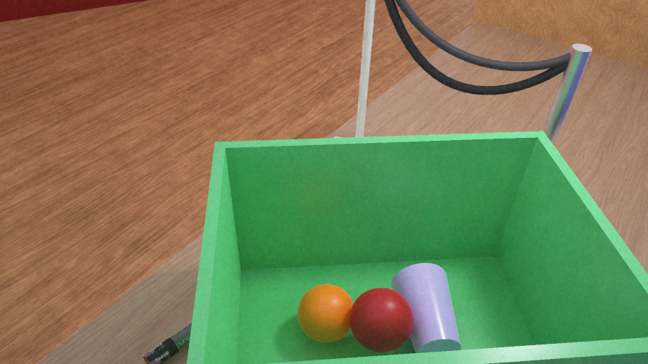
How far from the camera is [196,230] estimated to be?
1.75 metres

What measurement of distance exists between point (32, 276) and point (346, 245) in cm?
130.1

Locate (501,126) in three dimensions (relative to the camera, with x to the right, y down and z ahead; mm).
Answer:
(359, -112, 1028)

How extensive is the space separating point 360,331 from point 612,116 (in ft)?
2.66

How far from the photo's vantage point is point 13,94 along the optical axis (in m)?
2.40

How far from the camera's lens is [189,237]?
172.4 centimetres

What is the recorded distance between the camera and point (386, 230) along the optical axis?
2.295ft

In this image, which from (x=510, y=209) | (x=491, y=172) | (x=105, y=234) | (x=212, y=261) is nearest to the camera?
(x=212, y=261)

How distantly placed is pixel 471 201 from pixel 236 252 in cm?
32.0

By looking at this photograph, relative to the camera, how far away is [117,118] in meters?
2.27

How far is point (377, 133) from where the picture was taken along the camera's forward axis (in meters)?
1.00

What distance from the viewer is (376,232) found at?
70.0cm

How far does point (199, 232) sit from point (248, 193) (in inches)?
46.18

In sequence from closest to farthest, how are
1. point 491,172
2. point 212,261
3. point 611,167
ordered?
point 212,261, point 491,172, point 611,167

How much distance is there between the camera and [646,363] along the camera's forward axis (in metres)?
0.41

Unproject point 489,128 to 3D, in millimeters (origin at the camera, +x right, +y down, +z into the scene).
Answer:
(333, -109, 1023)

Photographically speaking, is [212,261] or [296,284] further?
[296,284]

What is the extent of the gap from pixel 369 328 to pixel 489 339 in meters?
0.19

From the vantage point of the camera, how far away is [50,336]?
1427 millimetres

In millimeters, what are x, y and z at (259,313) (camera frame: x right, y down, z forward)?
(-85, 174, 670)

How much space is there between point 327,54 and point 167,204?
4.467 ft
